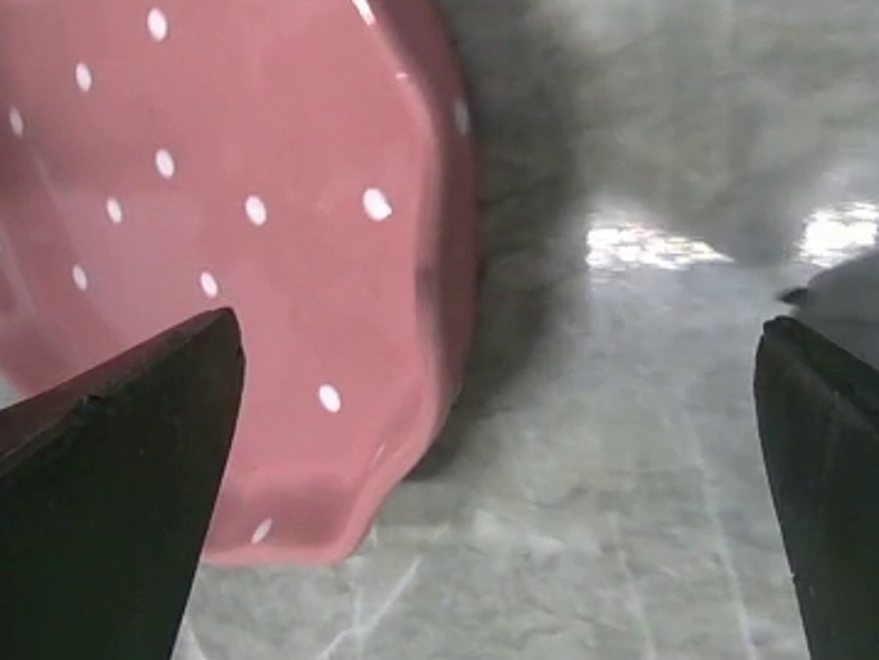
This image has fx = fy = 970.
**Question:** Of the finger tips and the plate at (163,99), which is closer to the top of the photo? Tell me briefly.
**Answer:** The plate at (163,99) is nearer the top of the photo than the finger tips.

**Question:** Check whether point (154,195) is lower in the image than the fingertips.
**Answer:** No.

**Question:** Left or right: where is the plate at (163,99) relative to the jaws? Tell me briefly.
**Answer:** In this image, the plate at (163,99) sits on the gripper's left.

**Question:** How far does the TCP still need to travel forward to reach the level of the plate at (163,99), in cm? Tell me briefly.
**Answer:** The axial distance from the jaws to the plate at (163,99) is 7.4 cm.

